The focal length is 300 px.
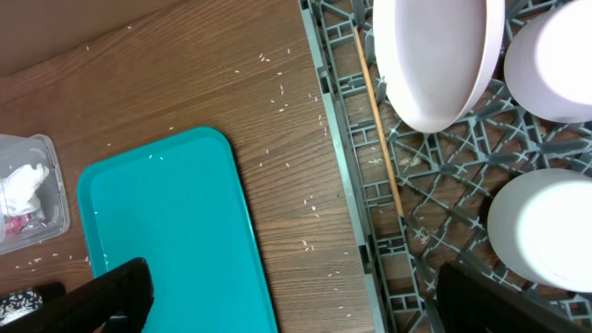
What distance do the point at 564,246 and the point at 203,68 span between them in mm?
485

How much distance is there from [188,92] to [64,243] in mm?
367

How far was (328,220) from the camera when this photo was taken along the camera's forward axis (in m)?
0.41

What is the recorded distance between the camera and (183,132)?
45.5 centimetres

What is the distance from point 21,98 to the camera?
57.5cm

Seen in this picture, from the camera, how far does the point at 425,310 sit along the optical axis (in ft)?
1.19

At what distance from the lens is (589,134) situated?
1.065ft

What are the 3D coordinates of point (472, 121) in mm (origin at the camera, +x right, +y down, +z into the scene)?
(210, -51, 351)

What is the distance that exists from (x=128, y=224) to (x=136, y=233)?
0.02 meters

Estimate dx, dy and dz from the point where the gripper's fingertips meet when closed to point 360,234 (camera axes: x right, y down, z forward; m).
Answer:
(0.067, 0.034, 0.206)

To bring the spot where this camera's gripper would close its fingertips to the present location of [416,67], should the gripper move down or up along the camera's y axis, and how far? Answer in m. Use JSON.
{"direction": "up", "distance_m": 0.137}

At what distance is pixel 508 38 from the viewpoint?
337 mm

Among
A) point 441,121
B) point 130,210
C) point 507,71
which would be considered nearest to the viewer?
point 441,121

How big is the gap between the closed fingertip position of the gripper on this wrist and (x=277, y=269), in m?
0.36

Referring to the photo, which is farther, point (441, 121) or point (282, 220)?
point (282, 220)

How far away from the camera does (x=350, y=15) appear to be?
387 millimetres

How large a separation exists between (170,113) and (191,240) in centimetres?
20.5

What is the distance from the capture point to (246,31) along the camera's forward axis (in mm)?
448

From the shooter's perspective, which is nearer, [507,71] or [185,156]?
[507,71]

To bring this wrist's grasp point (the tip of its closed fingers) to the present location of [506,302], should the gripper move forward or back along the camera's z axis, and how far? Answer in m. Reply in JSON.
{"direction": "back", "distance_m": 0.029}

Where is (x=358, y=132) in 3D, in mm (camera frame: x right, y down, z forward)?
(84, -42, 387)

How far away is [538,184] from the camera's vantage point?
0.28m

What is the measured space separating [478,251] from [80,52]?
0.70 metres

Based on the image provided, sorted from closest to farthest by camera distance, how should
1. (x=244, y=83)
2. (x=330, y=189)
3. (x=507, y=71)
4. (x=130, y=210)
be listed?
(x=507, y=71)
(x=330, y=189)
(x=244, y=83)
(x=130, y=210)

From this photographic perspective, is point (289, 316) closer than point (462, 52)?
No

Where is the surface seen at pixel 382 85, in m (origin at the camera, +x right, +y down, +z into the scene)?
(0.104, -0.093, 0.351)

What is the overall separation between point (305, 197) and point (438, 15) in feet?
0.86
